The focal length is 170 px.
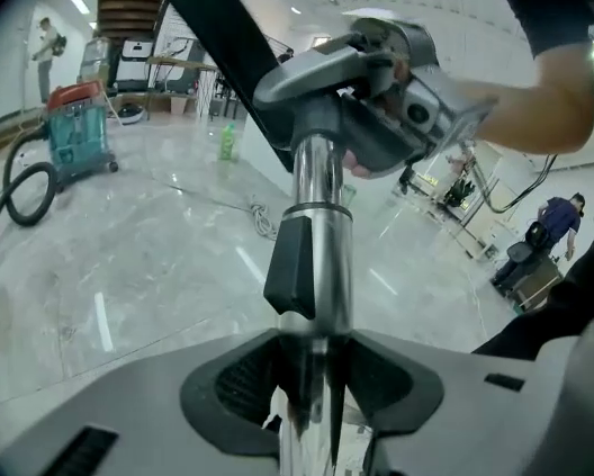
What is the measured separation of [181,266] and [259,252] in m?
0.233

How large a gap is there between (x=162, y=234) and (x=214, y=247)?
0.174 m

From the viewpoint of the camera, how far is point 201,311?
348 mm

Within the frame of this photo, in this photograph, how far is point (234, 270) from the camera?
46.4cm

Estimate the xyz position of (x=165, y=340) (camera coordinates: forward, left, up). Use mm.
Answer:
(270, 272, -203)

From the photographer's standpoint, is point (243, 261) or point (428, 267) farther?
point (428, 267)

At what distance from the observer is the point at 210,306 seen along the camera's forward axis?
0.365 metres

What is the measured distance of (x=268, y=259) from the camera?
1.762 ft

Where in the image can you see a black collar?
(289, 272)

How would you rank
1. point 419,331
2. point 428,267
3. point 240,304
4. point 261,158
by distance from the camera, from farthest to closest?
point 261,158
point 428,267
point 419,331
point 240,304

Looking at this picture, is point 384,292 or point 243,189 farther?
point 243,189

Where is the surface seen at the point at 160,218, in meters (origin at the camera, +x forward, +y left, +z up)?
(0.506, 0.468, 0.069)

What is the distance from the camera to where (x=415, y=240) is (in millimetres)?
1147

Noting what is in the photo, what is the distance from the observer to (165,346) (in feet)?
0.861

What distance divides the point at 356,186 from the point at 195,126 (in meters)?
1.941

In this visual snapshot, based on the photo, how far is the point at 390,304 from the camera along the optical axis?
0.549 meters

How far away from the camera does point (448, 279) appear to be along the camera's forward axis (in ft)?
2.815

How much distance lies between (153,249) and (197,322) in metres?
0.261
